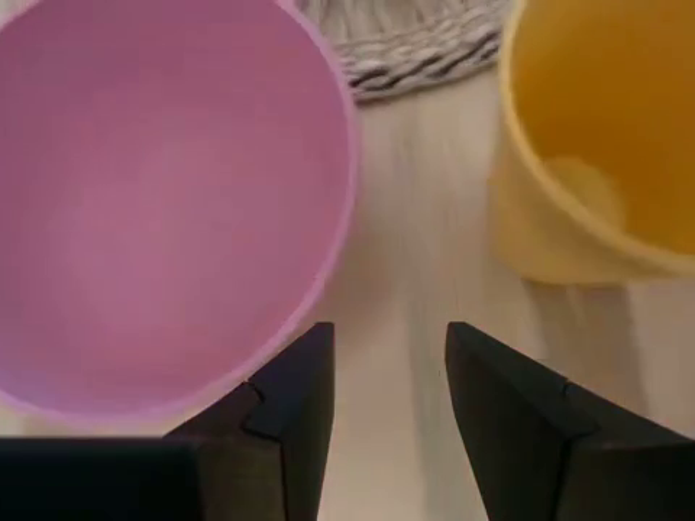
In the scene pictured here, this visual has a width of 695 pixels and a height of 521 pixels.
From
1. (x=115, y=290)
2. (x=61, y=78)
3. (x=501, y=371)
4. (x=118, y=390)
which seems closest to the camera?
(x=501, y=371)

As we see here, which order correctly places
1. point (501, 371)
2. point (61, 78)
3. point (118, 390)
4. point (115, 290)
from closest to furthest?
1. point (501, 371)
2. point (118, 390)
3. point (61, 78)
4. point (115, 290)

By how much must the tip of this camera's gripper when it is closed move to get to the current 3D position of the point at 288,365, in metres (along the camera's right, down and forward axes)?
(-0.021, -0.002, -0.028)

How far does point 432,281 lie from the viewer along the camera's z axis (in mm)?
197

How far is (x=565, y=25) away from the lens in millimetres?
114

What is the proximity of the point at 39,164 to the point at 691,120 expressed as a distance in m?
0.227

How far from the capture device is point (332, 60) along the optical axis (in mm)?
139

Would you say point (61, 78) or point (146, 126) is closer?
point (61, 78)

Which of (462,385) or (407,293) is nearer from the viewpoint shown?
(462,385)

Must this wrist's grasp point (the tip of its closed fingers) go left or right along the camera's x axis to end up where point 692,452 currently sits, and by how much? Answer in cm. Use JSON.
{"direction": "right", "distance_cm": 1.8}

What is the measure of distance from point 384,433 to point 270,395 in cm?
13.2

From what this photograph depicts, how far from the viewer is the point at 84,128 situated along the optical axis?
18.8 cm

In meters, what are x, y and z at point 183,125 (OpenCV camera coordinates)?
(-0.069, -0.057, 0.199)

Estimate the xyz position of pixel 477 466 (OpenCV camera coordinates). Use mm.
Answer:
(24, 39, 87)

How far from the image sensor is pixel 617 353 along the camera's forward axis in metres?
0.182

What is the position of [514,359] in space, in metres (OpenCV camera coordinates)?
(0.030, 0.018, 0.084)

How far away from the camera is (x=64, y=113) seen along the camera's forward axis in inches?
7.13

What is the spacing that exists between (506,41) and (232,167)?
0.443 feet

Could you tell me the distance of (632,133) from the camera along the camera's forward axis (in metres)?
0.164

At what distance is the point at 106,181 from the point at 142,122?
0.098 ft

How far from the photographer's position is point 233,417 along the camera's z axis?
2.48 inches

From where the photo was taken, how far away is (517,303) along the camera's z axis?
191 mm

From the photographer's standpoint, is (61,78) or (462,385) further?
(61,78)

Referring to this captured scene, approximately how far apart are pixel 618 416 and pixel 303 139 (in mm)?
139

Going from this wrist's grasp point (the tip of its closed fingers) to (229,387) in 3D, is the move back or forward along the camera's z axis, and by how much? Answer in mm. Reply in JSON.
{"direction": "forward", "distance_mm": 19}

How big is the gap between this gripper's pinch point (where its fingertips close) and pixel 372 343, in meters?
0.088

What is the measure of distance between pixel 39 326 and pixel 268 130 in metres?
0.111
